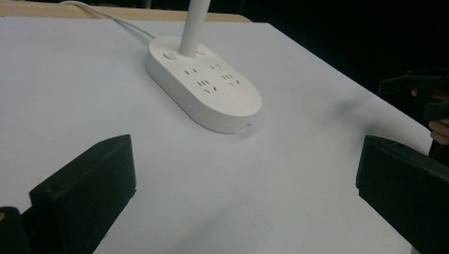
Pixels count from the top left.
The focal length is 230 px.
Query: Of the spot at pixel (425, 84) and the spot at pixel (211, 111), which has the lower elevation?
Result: the spot at pixel (211, 111)
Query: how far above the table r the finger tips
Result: around 105 mm
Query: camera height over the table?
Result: around 179 mm
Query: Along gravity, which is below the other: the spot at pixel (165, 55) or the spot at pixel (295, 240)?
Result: the spot at pixel (295, 240)
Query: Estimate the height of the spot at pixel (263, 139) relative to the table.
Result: around 0 mm
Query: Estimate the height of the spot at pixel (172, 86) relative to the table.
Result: around 17 mm
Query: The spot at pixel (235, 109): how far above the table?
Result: around 31 mm
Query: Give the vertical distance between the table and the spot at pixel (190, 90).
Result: around 30 mm
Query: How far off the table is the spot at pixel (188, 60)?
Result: around 30 mm
